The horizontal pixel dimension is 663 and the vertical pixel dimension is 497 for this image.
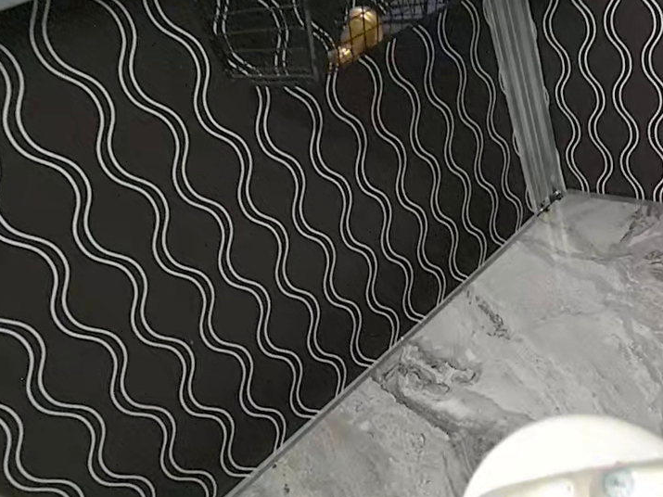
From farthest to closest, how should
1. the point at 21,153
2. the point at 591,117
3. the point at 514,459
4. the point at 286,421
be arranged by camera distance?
the point at 591,117 > the point at 286,421 > the point at 21,153 > the point at 514,459

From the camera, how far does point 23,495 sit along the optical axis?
0.533 metres

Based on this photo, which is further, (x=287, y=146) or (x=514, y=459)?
(x=287, y=146)

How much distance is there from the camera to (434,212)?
28.82 inches

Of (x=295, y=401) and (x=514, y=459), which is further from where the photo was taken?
(x=295, y=401)

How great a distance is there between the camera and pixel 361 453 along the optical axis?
21.19 inches

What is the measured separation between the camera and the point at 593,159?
29.51 inches

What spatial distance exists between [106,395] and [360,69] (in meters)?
0.357

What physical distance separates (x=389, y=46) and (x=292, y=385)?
1.115 ft

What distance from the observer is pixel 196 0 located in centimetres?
53.5

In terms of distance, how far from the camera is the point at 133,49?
0.523m

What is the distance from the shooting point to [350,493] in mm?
507

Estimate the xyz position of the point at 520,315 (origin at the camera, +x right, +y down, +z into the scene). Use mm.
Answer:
(191, 63, 598)

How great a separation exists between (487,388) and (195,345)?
25.9 cm

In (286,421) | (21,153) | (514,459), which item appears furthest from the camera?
(286,421)

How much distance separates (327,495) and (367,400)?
102mm

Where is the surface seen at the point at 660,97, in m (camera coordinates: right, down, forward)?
(0.367, -0.160, 0.638)

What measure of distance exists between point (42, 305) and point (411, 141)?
0.373m

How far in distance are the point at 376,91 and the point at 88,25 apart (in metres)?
0.263

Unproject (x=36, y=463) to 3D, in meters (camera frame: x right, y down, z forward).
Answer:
(-0.213, 0.154, 0.535)

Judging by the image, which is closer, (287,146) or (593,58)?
(287,146)

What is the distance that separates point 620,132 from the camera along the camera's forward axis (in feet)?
2.299

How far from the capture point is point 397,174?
27.19 inches
